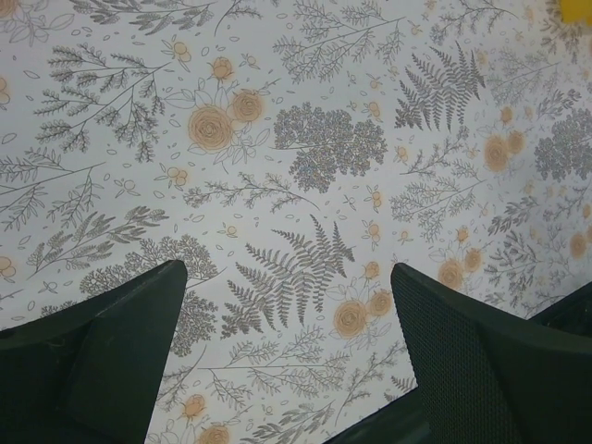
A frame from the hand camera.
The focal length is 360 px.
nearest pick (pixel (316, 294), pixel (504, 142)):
pixel (316, 294)
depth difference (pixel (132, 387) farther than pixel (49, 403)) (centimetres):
4
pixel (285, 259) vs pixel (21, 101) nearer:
pixel (21, 101)
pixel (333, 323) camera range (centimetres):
38
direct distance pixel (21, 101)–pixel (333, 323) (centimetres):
33
